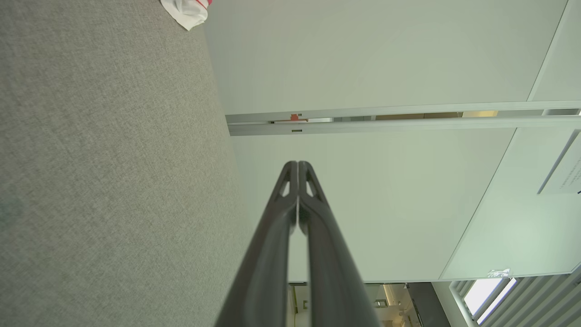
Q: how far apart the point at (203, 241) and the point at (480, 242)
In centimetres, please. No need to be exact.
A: about 128 cm
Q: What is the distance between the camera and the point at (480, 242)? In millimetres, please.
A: about 1010 mm
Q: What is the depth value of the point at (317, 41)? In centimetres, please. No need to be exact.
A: about 62 cm
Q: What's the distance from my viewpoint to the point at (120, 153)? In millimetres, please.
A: about 174 mm
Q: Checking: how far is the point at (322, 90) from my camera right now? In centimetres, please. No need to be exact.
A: about 69 cm
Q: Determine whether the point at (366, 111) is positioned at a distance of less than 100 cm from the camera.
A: yes
